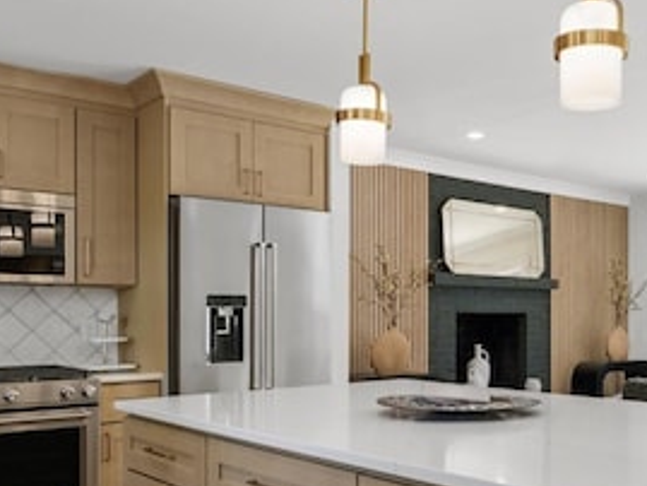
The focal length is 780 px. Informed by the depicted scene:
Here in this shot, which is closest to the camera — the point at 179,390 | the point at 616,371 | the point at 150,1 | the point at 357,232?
the point at 150,1

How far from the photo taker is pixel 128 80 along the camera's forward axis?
434 cm

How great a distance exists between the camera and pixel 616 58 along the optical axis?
1.84 metres

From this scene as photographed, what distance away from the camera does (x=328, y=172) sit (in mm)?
4650

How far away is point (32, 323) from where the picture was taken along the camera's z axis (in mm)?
4361

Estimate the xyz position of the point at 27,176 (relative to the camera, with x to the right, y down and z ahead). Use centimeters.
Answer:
(-138, -29, 417)

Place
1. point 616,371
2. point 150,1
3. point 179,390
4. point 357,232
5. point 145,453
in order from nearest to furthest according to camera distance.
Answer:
point 145,453 → point 150,1 → point 179,390 → point 357,232 → point 616,371

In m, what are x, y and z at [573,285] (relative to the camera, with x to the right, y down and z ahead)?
(2.31, 0.38, 6.91)

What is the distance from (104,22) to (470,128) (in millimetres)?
2377

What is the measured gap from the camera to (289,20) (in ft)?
11.0

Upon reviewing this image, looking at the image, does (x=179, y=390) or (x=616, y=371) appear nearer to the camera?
(x=179, y=390)

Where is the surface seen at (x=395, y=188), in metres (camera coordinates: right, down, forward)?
(0.55, -0.38, 5.80)

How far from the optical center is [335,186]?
15.3 feet

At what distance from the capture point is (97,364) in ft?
14.5

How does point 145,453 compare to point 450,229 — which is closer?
point 145,453

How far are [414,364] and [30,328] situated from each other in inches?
102

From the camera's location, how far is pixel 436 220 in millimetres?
5982

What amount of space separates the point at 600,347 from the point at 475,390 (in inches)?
196

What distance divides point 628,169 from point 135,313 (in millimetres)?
3998

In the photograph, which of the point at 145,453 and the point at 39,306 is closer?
the point at 145,453

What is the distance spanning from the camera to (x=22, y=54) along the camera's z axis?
3.98 m

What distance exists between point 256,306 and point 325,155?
3.33ft

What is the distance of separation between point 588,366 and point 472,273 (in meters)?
1.59
